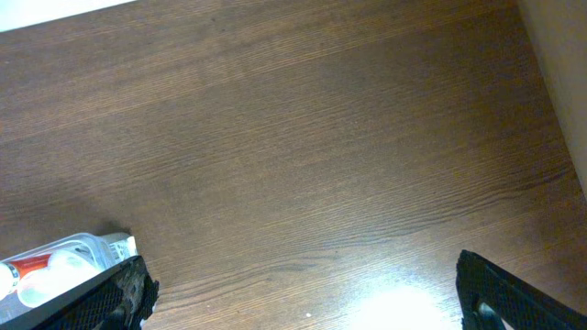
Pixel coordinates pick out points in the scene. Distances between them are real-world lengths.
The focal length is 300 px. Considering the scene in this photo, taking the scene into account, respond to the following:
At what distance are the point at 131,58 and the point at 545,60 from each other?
599 mm

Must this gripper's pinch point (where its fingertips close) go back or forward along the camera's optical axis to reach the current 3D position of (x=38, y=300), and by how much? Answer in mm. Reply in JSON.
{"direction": "forward", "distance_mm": 167}

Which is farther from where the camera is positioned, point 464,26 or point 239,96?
point 464,26

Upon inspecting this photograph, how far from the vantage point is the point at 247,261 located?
0.39 meters

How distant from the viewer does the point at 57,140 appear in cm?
39.1

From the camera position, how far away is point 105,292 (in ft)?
0.23

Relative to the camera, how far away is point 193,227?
1.290 feet

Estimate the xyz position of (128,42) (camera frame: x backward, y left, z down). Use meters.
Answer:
(-0.408, 0.224, -0.168)

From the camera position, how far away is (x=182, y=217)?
393 millimetres

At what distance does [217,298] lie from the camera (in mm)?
388

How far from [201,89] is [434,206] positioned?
14.31 inches

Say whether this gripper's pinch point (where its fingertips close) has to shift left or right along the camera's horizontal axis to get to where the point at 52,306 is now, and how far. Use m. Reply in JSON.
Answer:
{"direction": "left", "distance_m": 0.052}

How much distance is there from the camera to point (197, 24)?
0.42 m

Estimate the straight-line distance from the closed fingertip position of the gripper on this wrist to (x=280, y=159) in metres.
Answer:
0.32

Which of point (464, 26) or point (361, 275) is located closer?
point (361, 275)

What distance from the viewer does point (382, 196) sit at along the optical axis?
0.41 meters

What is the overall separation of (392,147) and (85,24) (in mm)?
458

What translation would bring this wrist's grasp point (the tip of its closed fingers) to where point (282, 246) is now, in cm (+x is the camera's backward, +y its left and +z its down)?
(-30.4, 1.2, 7.5)

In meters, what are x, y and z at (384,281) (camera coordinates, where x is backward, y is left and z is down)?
(-0.404, -0.128, 0.161)

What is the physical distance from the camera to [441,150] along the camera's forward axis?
42.4 cm

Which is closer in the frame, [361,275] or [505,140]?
[361,275]

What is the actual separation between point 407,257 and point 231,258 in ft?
0.79

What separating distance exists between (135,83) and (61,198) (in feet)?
0.58

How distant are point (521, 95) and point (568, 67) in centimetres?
6.2

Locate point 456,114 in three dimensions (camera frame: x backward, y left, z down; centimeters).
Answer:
(-43.0, -24.0, -7.3)
